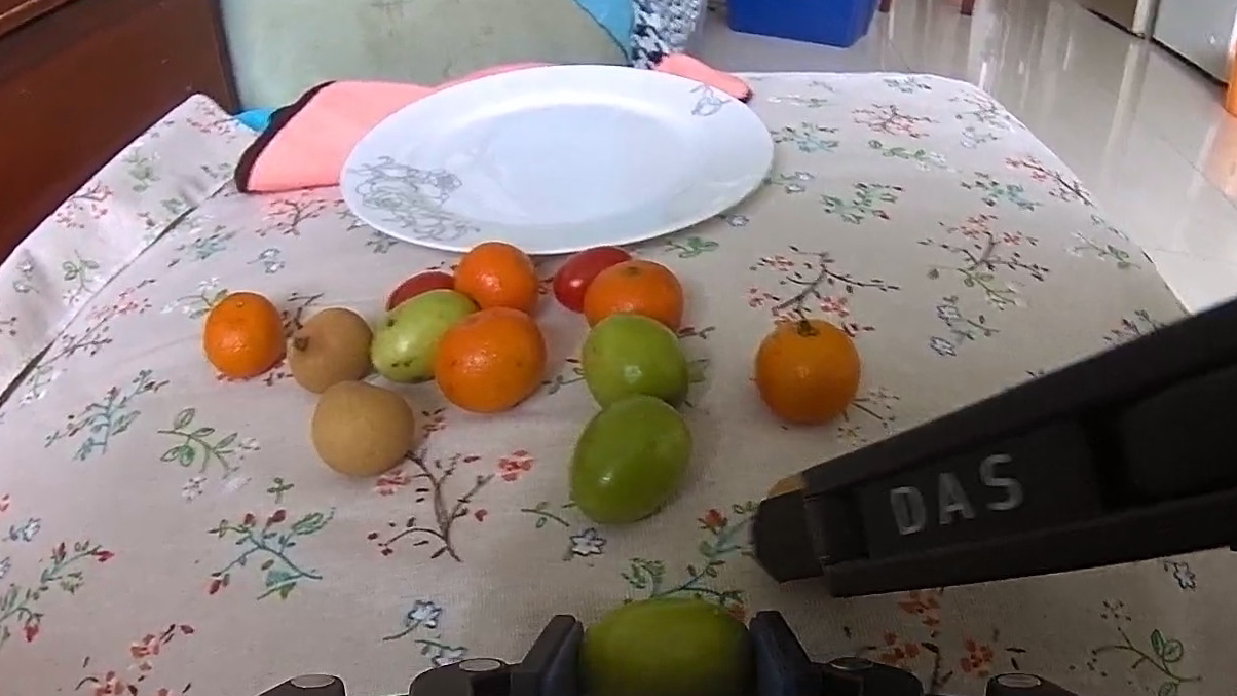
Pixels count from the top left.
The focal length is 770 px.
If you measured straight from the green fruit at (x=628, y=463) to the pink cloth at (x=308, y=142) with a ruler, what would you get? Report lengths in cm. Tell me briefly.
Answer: Looks like 29.7 centimeters.
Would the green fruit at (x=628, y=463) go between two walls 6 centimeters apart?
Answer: Yes.
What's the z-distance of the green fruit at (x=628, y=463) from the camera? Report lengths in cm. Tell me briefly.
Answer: 18.7 centimeters or so.
